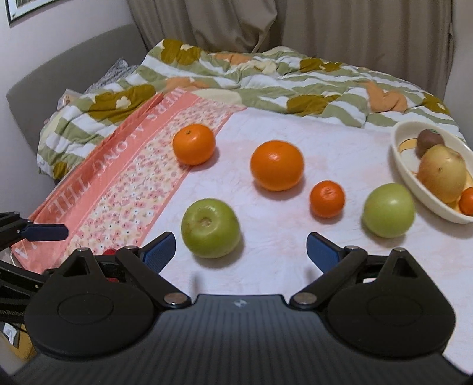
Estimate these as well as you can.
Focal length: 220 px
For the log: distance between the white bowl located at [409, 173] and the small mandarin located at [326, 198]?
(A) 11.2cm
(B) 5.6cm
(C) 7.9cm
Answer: A
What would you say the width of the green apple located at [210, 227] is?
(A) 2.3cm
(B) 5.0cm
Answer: B
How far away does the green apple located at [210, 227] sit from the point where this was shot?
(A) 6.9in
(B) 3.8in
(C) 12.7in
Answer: A
